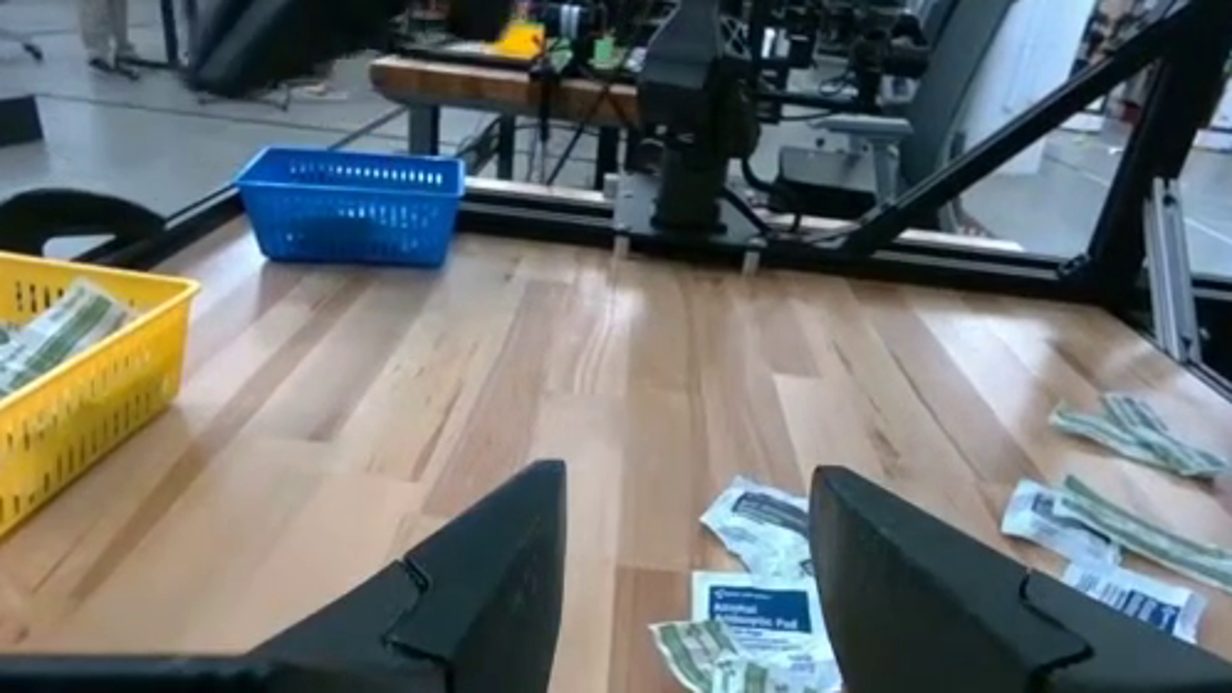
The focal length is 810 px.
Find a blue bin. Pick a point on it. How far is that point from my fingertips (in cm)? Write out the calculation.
Where the fingertips would meet: at (702, 516), depth ≈ 11.0 cm
Blue bin: at (345, 206), depth ≈ 55.9 cm
Ahead = object depth − fingertip depth = 55.9 − 11.0 = 44.9 cm
Right of the fingertips ≈ -20.7 cm
Down from the fingertips ≈ -13.7 cm
Total distance = √(ahead² + right² + down²) = √(44.9² + (-20.7)² + (-13.7)²) = 51.3 cm
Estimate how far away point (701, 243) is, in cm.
65.9
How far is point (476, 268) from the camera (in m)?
0.61
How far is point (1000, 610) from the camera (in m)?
0.07
